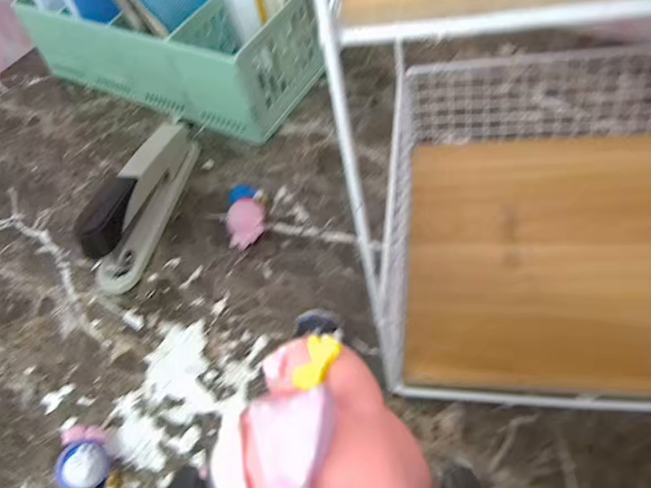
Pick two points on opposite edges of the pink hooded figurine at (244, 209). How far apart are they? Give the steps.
Real span ≈ 4.8 cm
Edges: (243, 185), (246, 247)
Apparent span = sqrt((246 - 243)^2 + (247 - 185)^2) = 62 px
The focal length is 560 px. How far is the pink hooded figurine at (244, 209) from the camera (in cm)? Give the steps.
Depth = focal length * real span / apparent span = 560 * 4.8 / 62 = 43.4 cm
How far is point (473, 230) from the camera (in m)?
0.399
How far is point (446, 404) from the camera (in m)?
0.338
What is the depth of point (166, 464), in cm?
34.9
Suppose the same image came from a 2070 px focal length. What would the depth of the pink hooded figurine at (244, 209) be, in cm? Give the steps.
Depth = focal length * real span / apparent span = 2070 * 4.8 / 62 = 160.3 cm
